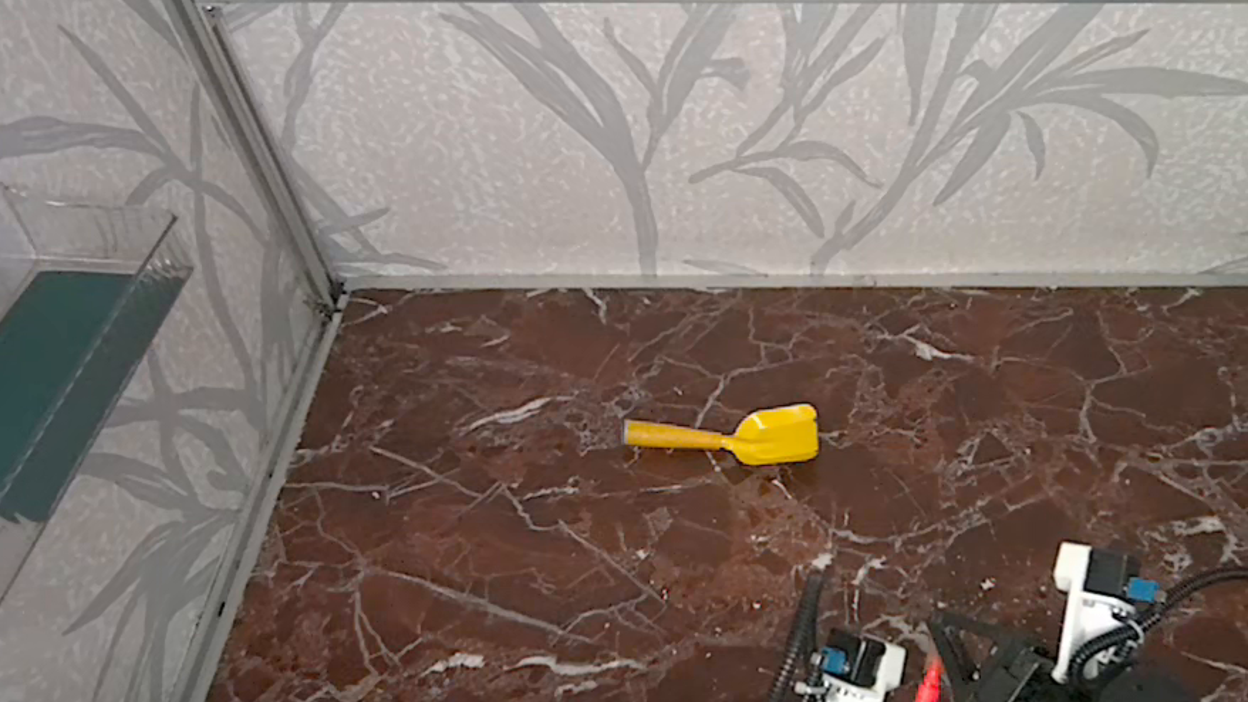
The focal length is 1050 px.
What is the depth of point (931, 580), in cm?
99.6
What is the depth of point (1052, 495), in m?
1.056
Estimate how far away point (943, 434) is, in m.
1.104
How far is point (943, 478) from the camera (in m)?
1.070
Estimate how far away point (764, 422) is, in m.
1.096
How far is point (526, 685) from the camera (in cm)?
92.7
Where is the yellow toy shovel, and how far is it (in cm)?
(776, 434), 109.9 cm
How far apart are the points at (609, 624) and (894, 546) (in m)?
0.281
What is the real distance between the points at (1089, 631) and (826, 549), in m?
0.368
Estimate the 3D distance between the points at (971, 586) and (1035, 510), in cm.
11.4
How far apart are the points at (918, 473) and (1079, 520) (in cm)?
16.4
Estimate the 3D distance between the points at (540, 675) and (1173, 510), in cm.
63.2
